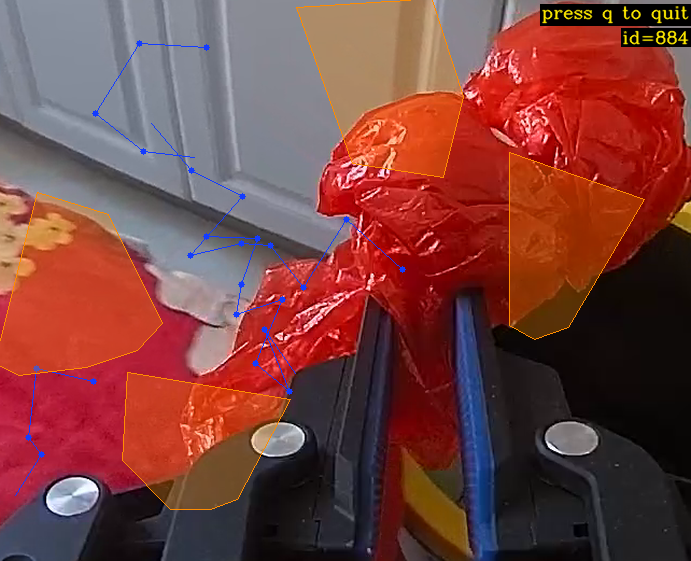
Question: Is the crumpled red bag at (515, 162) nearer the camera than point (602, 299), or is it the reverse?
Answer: crumpled red bag at (515, 162)

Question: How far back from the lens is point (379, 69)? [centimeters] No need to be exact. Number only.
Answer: 63

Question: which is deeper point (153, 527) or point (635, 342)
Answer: point (635, 342)

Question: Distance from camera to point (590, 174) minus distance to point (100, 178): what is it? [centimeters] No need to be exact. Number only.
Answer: -96

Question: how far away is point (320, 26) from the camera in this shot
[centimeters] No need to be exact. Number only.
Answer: 62

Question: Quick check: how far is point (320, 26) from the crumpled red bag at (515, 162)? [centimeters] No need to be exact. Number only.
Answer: 56

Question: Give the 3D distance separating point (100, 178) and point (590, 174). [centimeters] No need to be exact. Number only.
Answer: 107

